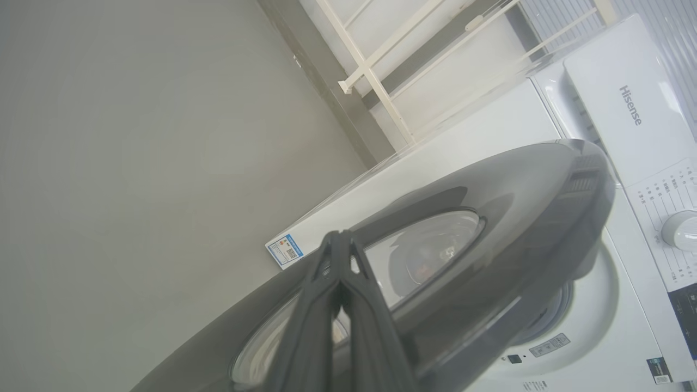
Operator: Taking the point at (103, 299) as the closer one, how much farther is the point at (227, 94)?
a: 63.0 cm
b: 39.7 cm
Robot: b
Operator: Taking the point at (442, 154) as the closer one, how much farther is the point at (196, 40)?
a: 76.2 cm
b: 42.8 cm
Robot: b
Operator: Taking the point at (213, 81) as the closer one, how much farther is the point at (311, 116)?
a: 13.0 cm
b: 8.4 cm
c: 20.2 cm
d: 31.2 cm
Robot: d
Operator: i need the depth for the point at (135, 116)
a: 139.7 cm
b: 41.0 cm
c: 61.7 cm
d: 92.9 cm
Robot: c
